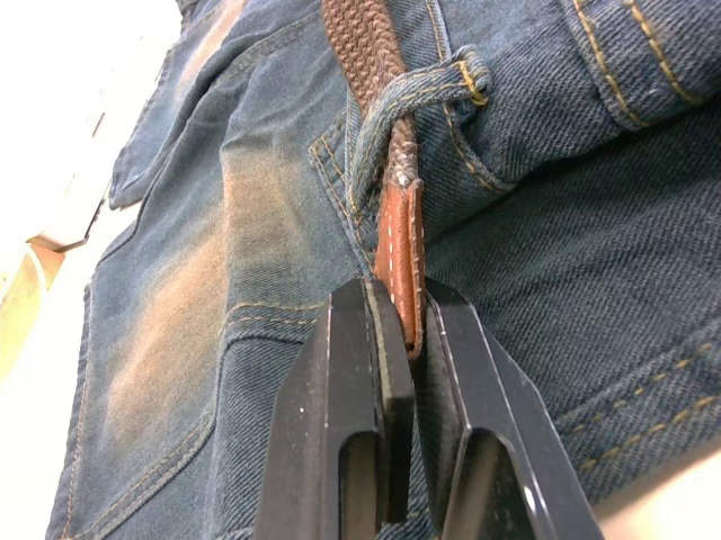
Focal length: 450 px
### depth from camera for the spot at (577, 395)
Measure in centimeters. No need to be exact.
8 cm

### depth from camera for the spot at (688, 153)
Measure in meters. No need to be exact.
0.08 m

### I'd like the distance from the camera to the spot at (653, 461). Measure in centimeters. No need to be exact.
7 cm

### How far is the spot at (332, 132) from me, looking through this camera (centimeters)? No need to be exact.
16 cm

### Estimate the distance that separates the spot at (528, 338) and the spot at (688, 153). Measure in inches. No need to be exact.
2 in

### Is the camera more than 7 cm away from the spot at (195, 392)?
yep

